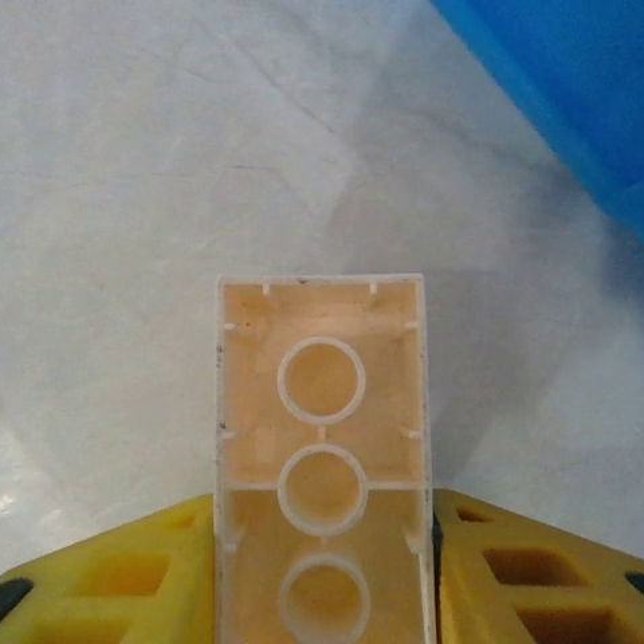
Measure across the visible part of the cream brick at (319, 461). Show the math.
Actual size: about 3.1 cm
Opposite edges: (217, 464), (429, 458)
Size in the image = sqrt((429 - 217)^2 + (464 - 458)^2) = 212 px
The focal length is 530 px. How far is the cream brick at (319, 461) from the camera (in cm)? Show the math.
Depth = focal length * actual size / size in the image = 530 * 3.1 / 212 = 7.8 cm
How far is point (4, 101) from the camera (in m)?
0.116
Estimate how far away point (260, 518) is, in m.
0.082
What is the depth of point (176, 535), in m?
0.074
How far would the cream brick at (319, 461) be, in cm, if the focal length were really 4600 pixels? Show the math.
Depth = focal length * actual size / size in the image = 4600 * 3.1 / 212 = 67.3 cm
